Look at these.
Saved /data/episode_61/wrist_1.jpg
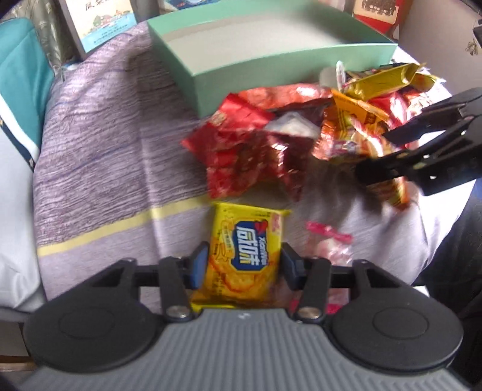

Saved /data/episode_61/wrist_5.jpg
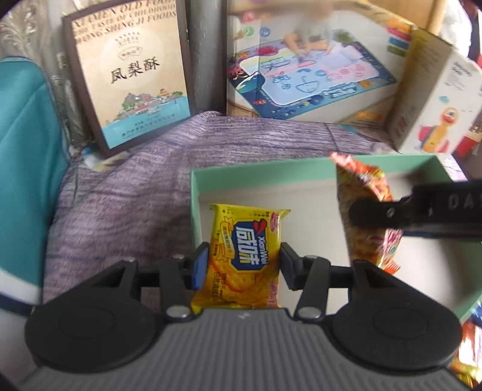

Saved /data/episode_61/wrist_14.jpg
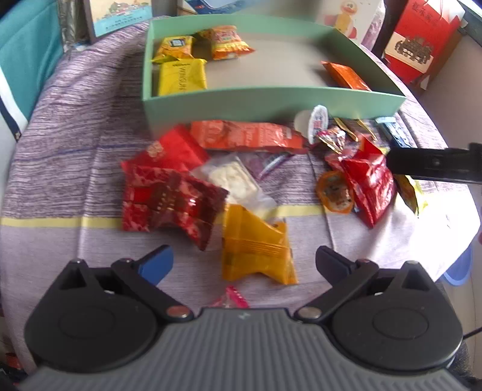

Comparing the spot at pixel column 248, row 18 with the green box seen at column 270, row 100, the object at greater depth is the spot at pixel column 248, row 18.
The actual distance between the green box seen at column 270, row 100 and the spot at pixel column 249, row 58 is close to 16cm.
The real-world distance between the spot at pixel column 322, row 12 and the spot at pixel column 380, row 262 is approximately 52cm.
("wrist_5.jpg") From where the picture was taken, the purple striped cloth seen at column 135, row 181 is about 27cm away.
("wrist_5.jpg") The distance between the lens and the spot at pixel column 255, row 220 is 15cm.
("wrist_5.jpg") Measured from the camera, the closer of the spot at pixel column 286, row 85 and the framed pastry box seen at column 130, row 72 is the framed pastry box seen at column 130, row 72.
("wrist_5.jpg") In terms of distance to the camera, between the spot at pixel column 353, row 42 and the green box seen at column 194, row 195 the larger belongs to the spot at pixel column 353, row 42.
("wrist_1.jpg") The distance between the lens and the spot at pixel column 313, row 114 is 22cm.
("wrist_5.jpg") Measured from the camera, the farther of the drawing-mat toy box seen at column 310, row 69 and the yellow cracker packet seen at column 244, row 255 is the drawing-mat toy box.
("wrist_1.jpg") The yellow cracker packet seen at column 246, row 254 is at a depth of 14cm.
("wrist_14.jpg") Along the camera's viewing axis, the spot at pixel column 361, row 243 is 20cm out.
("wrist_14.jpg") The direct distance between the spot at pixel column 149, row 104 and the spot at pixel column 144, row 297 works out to 17cm.
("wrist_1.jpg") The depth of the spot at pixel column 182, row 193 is 19cm.
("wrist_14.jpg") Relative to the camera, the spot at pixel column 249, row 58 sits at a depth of 32cm.
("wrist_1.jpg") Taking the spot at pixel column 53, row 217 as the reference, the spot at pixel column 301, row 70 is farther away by 6cm.
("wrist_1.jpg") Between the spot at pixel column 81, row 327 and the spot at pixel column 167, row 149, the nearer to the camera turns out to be the spot at pixel column 81, row 327.
